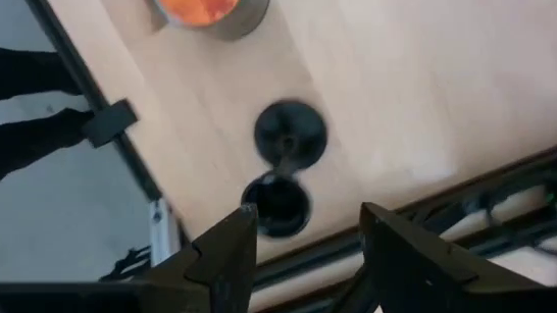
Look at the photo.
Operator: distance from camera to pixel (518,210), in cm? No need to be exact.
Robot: ~32 centimetres
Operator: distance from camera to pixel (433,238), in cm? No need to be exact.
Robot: ~7 centimetres
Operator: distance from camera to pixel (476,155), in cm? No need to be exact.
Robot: ~31 centimetres
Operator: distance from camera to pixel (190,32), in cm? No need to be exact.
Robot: ~30 centimetres
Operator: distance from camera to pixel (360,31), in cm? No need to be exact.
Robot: ~29 centimetres
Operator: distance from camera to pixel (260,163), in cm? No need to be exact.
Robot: ~33 centimetres
